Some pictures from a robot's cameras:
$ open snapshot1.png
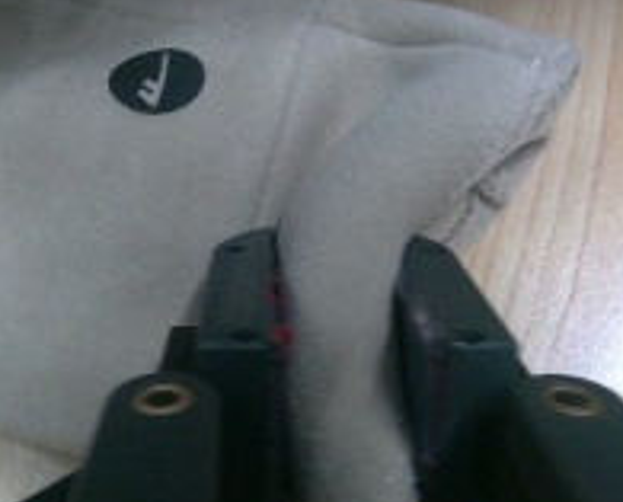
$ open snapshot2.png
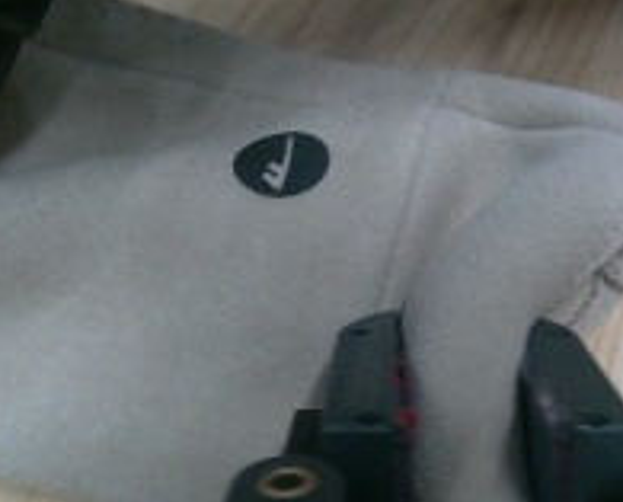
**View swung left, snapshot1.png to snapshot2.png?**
yes

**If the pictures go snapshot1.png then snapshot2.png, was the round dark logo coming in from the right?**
no

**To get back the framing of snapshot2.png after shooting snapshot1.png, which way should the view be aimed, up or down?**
up

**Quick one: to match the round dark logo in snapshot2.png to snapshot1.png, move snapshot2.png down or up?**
up

